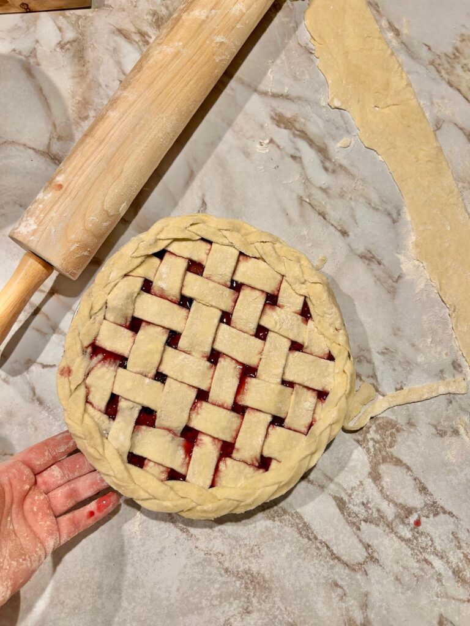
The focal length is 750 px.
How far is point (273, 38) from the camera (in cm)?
74.8
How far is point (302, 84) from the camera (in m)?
0.745
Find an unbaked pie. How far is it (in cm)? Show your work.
Location: (205, 368)
Endpoints: (155, 508), (253, 228)
Apparent size = √((253 − 155)² + (508 − 228)²) = 297 px
Actual size ≈ 25.0 cm
Distance from the camera = focal length × actual size ÷ apparent size = 750 × 25.0 ÷ 297 = 63.1 cm
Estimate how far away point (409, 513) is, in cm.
70.5
